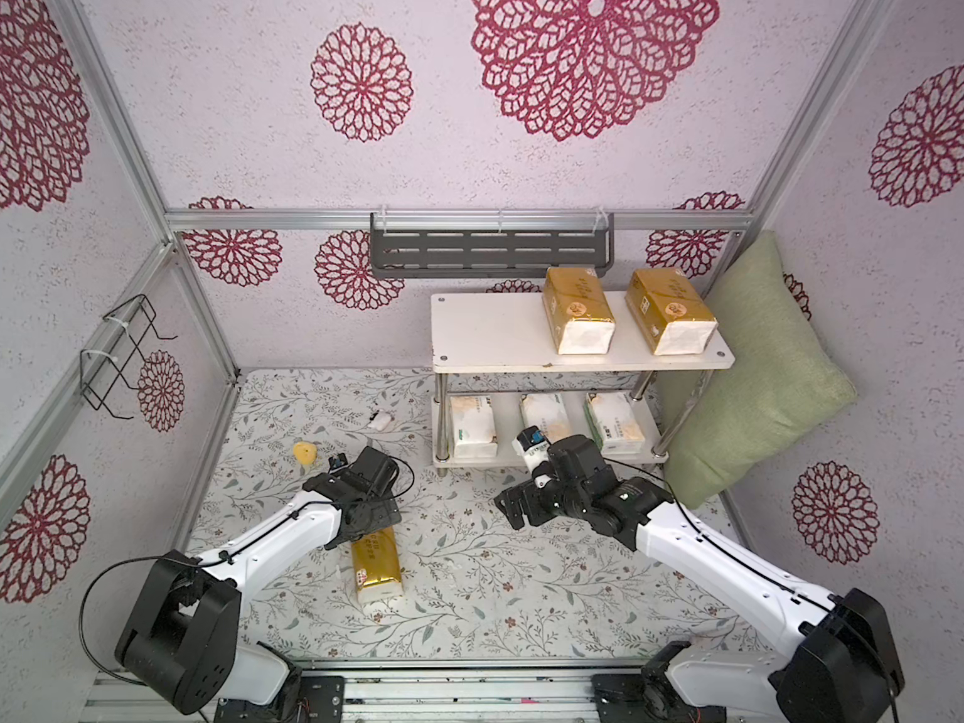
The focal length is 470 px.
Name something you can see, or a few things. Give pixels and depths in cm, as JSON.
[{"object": "gold tissue pack", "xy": [673, 318], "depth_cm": 72.1}, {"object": "gold tissue pack", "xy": [580, 312], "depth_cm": 72.7}, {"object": "green pillow", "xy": [784, 378], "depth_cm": 74.1}, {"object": "metal base rail", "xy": [524, 705], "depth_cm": 76.5}]
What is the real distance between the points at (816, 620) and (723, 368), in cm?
46.2
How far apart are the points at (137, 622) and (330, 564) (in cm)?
47.9
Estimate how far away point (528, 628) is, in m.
0.832
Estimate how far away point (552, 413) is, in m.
0.998
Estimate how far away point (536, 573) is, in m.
0.896
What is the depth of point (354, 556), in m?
0.851
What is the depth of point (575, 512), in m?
0.662
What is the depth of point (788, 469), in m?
0.893
